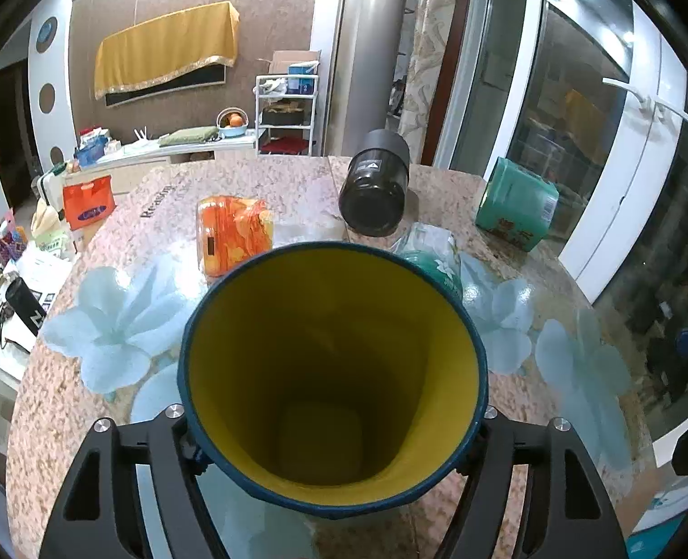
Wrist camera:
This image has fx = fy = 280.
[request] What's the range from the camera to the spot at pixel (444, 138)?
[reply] Roughly 136.8 cm.
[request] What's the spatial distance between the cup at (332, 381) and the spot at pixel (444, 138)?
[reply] It comes to 160.8 cm.
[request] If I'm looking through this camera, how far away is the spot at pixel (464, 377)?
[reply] The depth is 6.8 cm.
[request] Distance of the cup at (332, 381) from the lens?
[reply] That's 14.3 cm.
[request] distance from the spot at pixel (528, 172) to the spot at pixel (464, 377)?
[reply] Roughly 34.9 cm in a straight line.
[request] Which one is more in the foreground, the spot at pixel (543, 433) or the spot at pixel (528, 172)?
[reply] The spot at pixel (543, 433), it seems.
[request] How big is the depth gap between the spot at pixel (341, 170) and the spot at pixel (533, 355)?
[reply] Approximately 21.6 cm.
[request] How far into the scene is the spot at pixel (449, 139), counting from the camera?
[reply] The depth is 136.0 cm.
